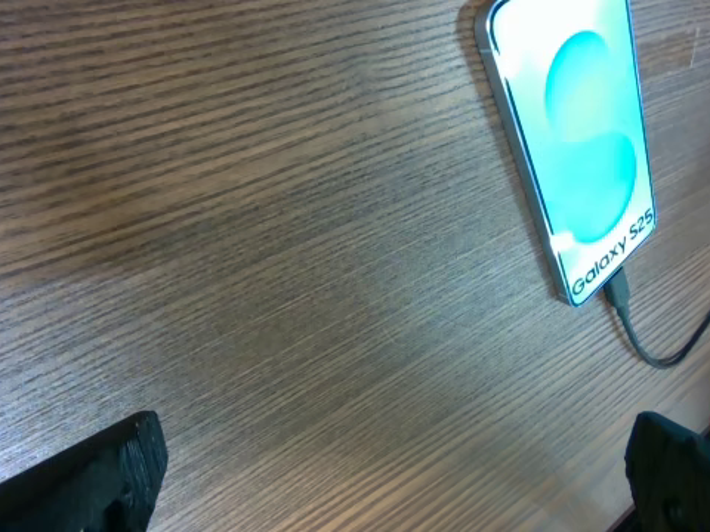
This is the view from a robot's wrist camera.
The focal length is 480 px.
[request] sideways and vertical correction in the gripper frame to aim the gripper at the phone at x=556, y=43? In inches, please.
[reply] The gripper should go 2.2 inches right and 2.7 inches up.
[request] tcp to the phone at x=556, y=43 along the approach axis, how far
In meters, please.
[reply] Roughly 0.116 meters ahead of the tips.
